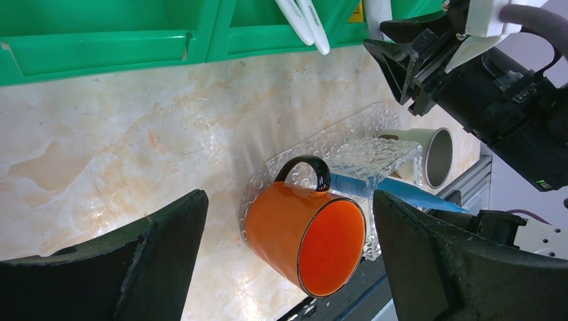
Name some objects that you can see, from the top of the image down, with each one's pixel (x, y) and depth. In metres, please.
- white plastic utensil: [294, 16]; 0.235 m
- white plastic utensil: [314, 21]; 0.247 m
- green plastic bin: [243, 28]; 0.209 m
- green plastic bin: [41, 40]; 0.139 m
- blue plastic object: [410, 194]; 0.265 m
- orange mug: [315, 240]; 0.288 m

